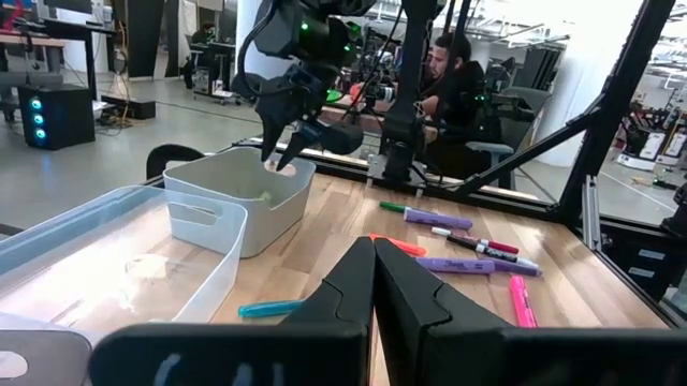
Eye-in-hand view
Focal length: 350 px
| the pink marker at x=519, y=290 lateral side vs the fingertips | Right |
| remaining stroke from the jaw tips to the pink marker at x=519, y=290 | 263 mm |
